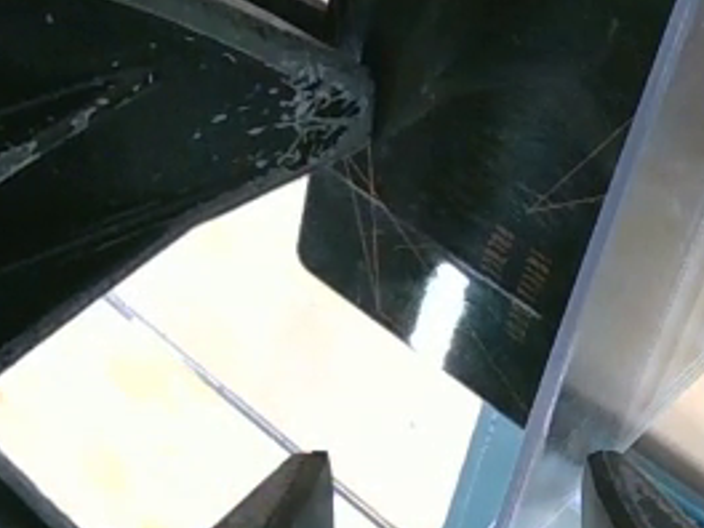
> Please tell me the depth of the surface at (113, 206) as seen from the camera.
Around 13.8 centimeters.
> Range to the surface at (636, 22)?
It's about 11.7 centimeters away.
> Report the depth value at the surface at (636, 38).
Roughly 11.8 centimeters.
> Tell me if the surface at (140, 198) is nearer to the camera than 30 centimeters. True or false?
True.
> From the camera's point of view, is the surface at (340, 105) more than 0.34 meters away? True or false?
False.
